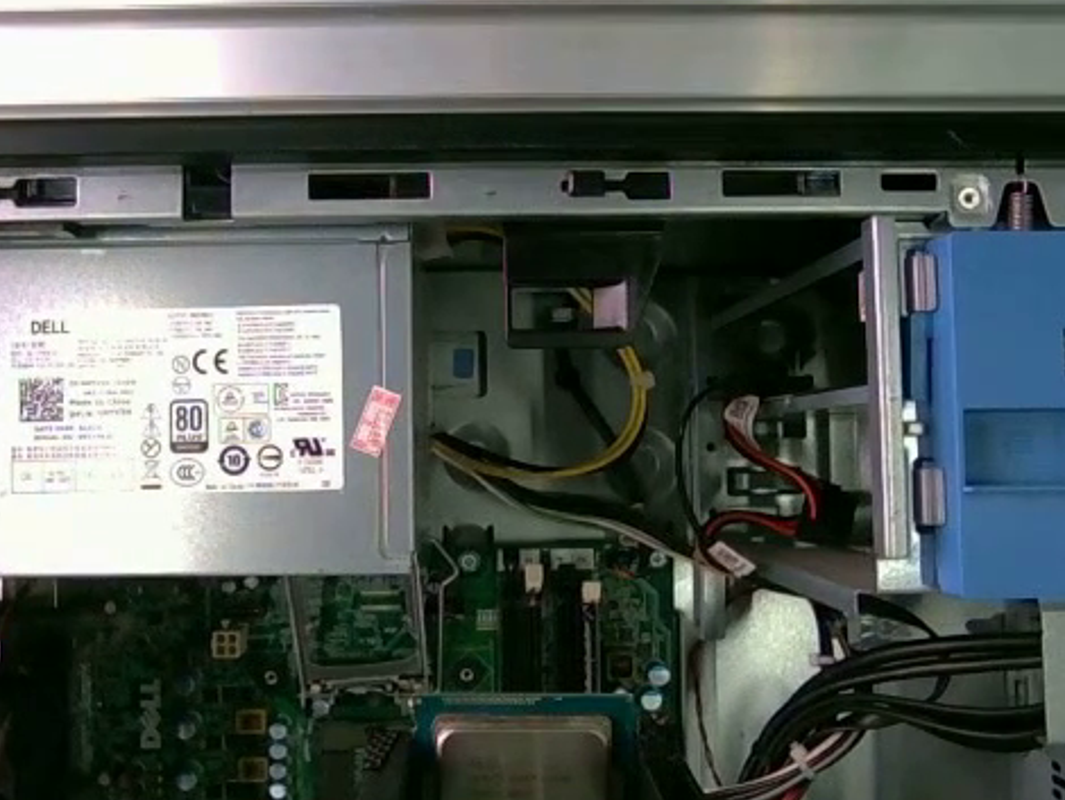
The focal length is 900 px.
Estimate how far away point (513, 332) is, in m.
0.211
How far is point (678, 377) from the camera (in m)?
0.359
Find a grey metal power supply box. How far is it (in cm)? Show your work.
Pixel: (132, 409)
Endpoints: (126, 243), (126, 572)
Size in pixels = 572 − 243 = 329 px
True size ≈ 7.6 cm
Distance from the camera = focal length × true size / size in pixels = 900 × 7.6 / 329 = 20.8 cm
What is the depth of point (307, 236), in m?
0.207
